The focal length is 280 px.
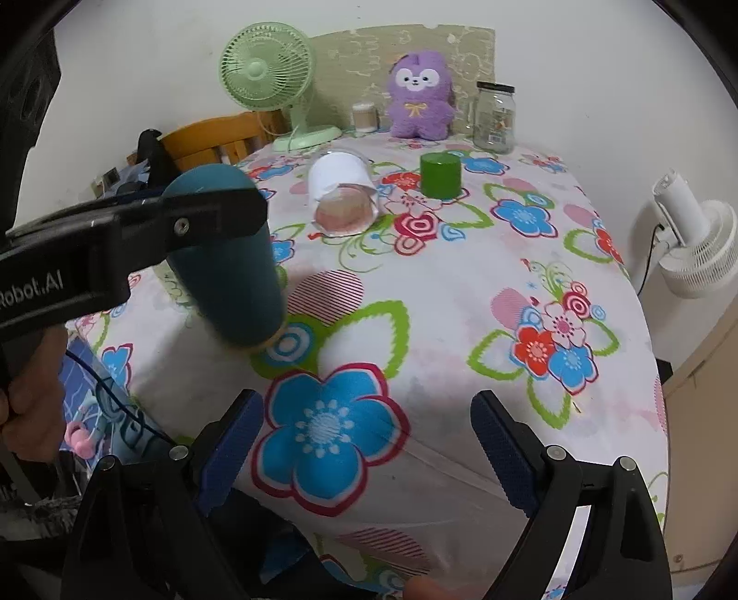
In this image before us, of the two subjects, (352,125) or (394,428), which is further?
(352,125)

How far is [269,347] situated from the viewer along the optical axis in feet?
0.62

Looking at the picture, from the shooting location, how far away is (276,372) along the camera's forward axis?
17.5 centimetres

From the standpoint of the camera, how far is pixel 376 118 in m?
0.57

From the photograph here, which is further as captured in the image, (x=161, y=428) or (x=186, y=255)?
(x=161, y=428)

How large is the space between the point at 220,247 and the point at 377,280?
0.13 m

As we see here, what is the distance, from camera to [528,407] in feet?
0.46

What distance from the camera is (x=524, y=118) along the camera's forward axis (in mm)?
452

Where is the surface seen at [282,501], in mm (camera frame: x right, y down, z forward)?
(-44, 96, 120)

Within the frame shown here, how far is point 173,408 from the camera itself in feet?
0.52

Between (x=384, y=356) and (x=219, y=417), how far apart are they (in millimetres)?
114

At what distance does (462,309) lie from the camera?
194 mm

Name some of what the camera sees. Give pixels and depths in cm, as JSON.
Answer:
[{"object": "teal cup", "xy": [230, 263], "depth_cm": 11.7}, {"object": "floral tablecloth", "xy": [461, 286], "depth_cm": 20.8}]

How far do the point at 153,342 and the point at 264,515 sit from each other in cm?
18.1

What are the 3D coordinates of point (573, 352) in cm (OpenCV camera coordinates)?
(14.2, 2.5, 15.7)

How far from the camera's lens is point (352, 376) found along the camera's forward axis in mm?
168

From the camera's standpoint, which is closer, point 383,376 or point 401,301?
point 383,376

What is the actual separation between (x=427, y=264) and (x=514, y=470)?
0.598 feet
